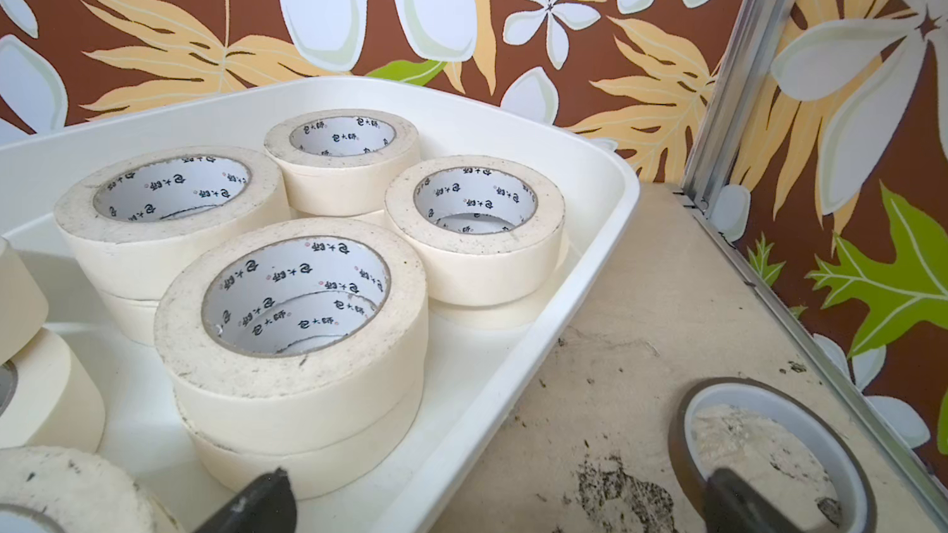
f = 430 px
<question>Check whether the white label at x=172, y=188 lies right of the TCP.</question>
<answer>no</answer>
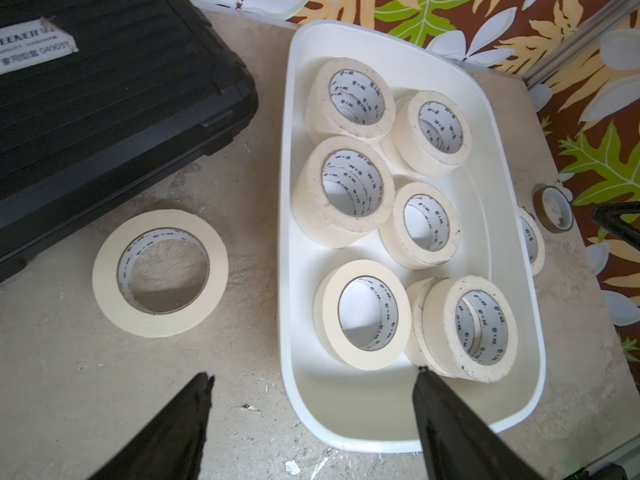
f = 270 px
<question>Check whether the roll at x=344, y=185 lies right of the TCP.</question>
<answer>yes</answer>
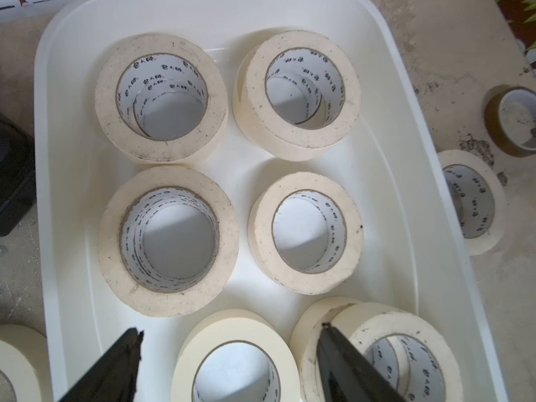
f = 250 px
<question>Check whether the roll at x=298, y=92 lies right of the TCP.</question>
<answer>yes</answer>
